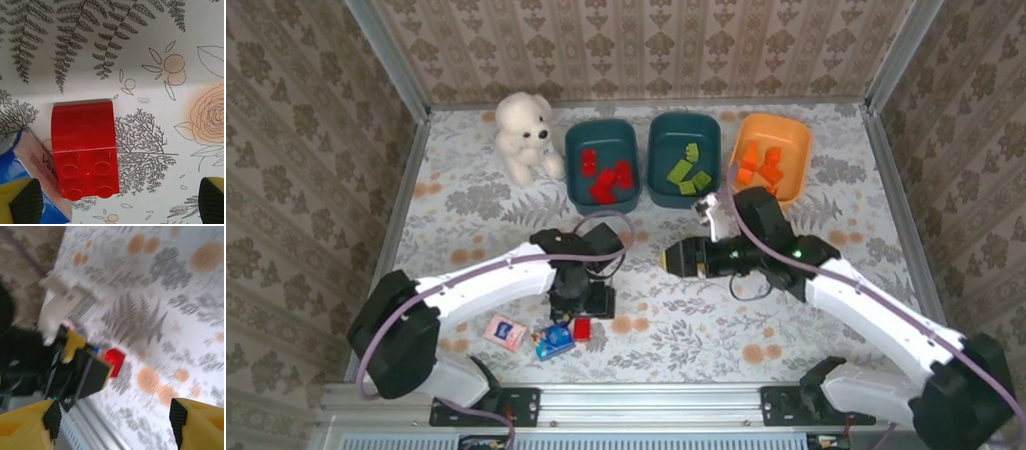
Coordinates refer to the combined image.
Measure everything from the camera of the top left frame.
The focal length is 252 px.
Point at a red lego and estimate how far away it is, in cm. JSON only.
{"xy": [85, 148], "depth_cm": 12.3}
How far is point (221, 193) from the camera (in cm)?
7.5
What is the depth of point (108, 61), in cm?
12.4
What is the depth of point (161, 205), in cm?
17.0
